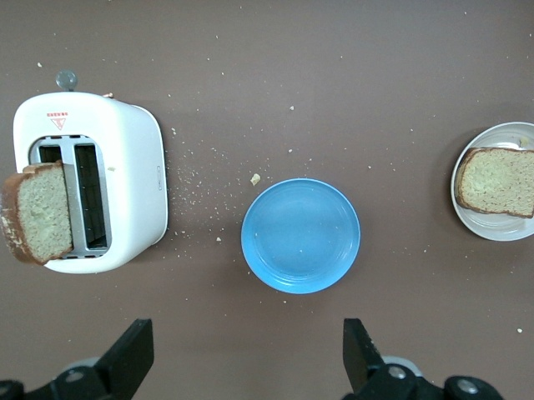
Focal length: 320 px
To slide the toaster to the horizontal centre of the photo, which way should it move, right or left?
right
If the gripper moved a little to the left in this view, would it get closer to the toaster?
yes
